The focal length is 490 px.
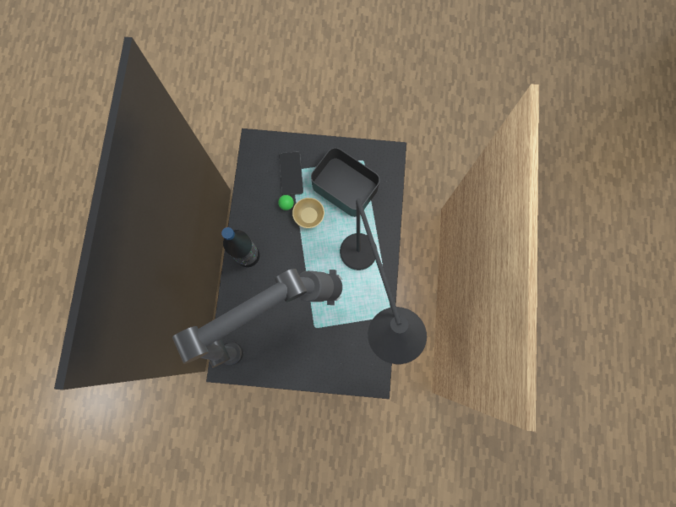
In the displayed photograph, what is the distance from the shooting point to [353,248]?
1.56m

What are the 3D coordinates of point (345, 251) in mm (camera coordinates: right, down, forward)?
(23, -7, 1558)

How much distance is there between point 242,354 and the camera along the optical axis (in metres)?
1.50

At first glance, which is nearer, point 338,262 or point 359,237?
point 359,237

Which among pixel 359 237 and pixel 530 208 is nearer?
pixel 530 208

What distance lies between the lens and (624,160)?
2.42m

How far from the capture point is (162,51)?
2.53 m

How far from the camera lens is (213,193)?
208.1 cm

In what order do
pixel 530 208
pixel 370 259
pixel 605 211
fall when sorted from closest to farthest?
pixel 530 208, pixel 370 259, pixel 605 211

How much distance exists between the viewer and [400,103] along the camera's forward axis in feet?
8.12

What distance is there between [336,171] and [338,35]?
1.27 metres

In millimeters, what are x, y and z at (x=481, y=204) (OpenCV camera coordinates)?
(482, -166, 1652)

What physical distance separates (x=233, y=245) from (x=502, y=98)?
176.7 centimetres

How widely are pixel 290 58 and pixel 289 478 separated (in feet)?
6.61

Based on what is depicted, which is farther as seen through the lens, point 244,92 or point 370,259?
point 244,92

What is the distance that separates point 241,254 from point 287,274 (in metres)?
0.36

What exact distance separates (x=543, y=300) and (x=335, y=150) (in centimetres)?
130.9

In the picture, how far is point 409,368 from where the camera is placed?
2.21 m

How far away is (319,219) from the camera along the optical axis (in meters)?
1.58

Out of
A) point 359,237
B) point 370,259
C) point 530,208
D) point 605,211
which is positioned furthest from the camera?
point 605,211

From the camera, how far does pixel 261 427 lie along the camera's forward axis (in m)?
2.16

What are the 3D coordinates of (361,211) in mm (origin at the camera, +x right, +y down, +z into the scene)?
(58, -103, 1215)

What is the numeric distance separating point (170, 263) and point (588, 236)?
1.89 meters
